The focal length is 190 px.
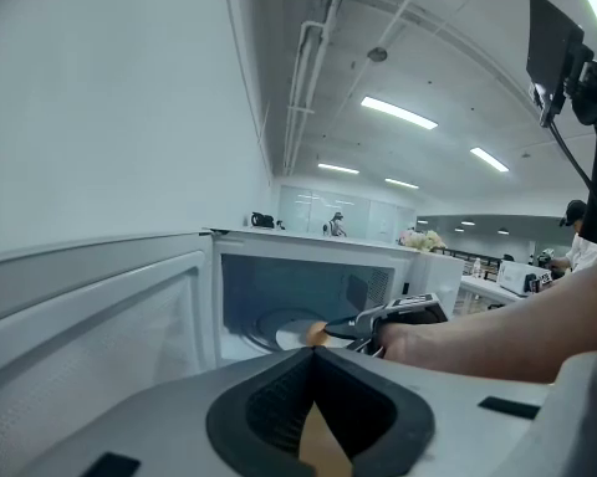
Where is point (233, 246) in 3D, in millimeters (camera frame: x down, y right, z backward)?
(10, -89, -251)

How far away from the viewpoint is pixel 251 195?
249.4 cm

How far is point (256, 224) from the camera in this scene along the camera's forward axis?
7.159 feet

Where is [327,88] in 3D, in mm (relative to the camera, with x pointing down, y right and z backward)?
(-2686, 482, -2892)

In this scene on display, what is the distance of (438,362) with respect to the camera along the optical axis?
0.346ft

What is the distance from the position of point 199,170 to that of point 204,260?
2.707 ft

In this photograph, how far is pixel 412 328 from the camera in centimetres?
15.5

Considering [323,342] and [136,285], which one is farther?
[323,342]

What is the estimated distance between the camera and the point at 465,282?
1284 mm

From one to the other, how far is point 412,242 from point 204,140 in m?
1.017

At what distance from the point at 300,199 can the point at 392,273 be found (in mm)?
5357

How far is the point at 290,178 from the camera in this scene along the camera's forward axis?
5460 mm

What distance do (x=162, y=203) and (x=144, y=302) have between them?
60.3cm

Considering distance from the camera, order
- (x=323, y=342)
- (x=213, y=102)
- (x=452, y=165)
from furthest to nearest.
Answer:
(x=452, y=165)
(x=213, y=102)
(x=323, y=342)

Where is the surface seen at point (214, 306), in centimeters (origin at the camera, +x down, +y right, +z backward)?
(9.5, -12.1, -24.6)

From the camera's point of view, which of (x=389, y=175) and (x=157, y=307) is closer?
(x=157, y=307)

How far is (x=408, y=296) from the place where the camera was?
28.6 cm

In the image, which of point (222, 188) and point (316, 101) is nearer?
point (222, 188)

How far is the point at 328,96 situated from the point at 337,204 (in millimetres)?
2925

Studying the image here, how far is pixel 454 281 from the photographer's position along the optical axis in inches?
10.55

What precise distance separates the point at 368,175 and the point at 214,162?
17.293ft

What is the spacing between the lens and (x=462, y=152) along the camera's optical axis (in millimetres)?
3423

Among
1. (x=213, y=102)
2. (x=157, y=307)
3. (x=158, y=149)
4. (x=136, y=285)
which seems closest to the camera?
(x=136, y=285)
